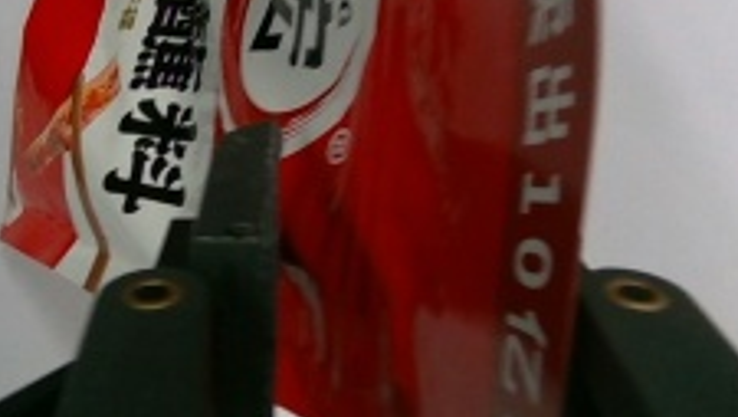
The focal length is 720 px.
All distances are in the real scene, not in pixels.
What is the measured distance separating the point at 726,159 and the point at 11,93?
0.908 ft

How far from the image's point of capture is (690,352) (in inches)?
2.62

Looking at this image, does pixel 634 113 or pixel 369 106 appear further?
pixel 634 113

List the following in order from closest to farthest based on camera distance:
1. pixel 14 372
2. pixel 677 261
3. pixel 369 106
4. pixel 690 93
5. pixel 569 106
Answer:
pixel 569 106 → pixel 369 106 → pixel 14 372 → pixel 677 261 → pixel 690 93

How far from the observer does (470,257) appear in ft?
0.23

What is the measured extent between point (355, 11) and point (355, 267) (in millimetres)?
31

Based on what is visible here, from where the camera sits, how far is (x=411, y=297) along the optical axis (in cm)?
7.8

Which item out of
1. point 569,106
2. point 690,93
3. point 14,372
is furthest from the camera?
point 690,93

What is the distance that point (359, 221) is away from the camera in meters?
0.09

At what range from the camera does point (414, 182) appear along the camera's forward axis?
88mm

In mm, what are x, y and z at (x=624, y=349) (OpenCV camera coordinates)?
(22, 12, 66)

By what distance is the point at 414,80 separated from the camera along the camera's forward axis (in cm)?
7.5

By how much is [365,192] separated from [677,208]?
0.22 metres

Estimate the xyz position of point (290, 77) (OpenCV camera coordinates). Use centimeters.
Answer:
(-1.2, -1.9, 10.3)

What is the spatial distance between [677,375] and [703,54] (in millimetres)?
286

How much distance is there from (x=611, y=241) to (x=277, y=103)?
199mm

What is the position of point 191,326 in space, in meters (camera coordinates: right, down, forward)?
(-0.017, 0.011, 0.066)

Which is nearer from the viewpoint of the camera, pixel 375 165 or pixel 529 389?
pixel 529 389

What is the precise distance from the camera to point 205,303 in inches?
2.73

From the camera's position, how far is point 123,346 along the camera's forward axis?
0.06 meters

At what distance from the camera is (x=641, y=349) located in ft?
0.22

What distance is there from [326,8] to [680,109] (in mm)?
246

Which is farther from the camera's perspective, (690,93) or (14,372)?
(690,93)
